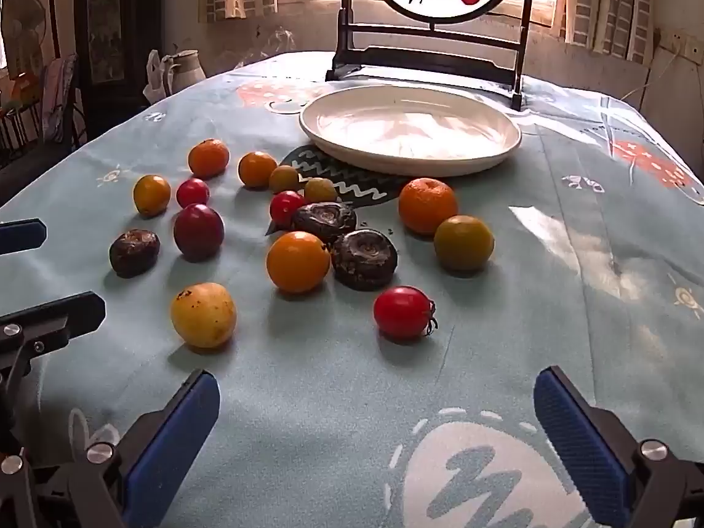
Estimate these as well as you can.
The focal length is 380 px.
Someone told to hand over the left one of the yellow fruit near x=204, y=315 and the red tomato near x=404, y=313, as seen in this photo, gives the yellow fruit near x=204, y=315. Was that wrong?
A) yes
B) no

B)

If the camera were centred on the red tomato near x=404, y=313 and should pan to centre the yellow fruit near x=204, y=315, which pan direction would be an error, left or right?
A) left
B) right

B)

